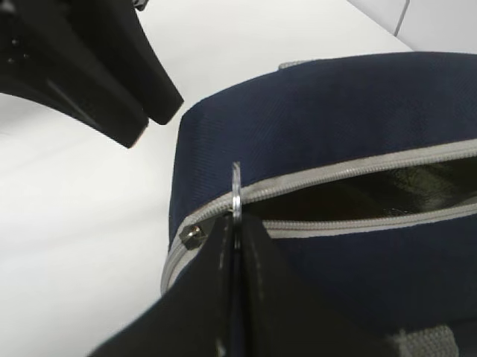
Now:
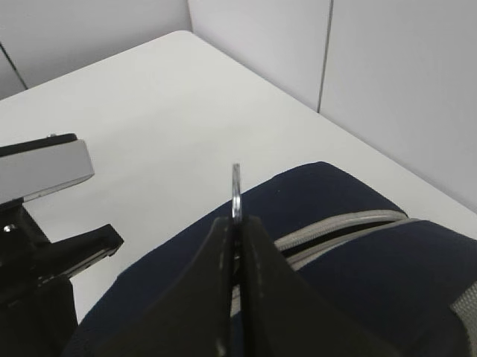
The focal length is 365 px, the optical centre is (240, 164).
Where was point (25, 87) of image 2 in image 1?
out of view
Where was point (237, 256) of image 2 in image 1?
on the gripper
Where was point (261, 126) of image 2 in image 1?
[332, 45]
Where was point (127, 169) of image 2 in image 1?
[184, 72]
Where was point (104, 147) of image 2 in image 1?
[162, 47]
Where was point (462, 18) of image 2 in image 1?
out of view
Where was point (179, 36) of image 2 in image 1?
out of view
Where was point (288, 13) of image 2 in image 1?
out of view
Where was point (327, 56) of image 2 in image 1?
out of view
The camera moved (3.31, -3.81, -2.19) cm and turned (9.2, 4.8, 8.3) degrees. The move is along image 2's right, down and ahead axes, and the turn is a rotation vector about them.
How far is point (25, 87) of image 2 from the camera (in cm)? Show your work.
In image 1: out of view, so can't triangulate
Depth by eye ≈ 71.9 cm
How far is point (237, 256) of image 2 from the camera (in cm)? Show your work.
In image 1: it moves with the camera, so can't triangulate
Depth by eye ≈ 10.7 cm
